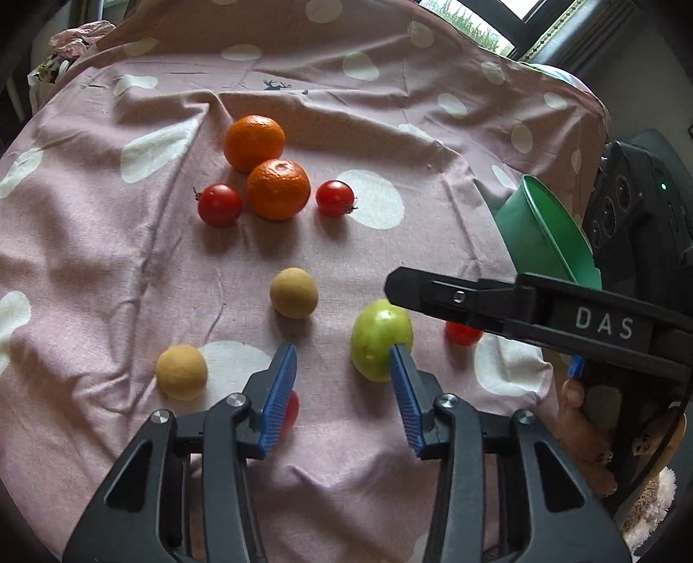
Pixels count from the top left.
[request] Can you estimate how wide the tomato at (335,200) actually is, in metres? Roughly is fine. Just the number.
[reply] 0.03
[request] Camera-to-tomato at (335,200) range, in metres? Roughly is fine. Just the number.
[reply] 0.18
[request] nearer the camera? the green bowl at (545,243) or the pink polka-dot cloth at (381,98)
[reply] green bowl
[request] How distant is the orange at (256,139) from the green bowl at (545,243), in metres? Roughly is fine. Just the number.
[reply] 0.24
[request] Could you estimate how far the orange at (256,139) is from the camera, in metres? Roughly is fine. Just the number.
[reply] 0.16
